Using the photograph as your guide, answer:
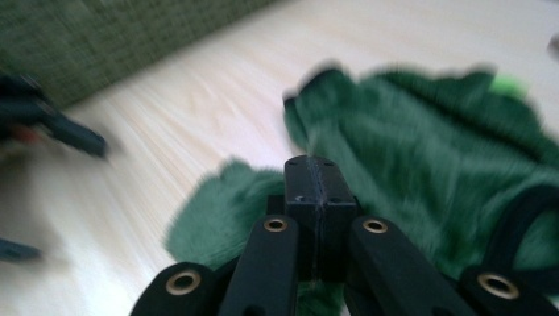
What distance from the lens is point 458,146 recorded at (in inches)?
6.65

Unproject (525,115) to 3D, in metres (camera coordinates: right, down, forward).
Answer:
(0.149, -0.026, 0.172)

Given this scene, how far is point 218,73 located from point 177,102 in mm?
50

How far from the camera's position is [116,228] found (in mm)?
192

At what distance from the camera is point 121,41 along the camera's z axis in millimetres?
263

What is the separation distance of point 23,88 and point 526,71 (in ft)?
1.290

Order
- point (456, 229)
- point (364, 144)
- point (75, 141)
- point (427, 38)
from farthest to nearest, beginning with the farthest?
1. point (427, 38)
2. point (75, 141)
3. point (364, 144)
4. point (456, 229)

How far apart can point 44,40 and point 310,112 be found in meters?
0.218

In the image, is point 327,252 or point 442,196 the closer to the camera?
point 327,252

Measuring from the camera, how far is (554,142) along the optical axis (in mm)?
166

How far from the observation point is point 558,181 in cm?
12.7

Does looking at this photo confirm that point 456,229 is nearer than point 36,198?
Yes

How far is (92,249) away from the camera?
185mm

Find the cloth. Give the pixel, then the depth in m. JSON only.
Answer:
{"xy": [422, 152], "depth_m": 0.153}

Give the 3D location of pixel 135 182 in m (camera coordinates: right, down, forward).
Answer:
(-0.108, 0.018, 0.213)

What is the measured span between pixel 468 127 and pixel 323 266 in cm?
15.6

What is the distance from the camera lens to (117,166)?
225mm

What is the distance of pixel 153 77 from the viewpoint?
0.951 ft
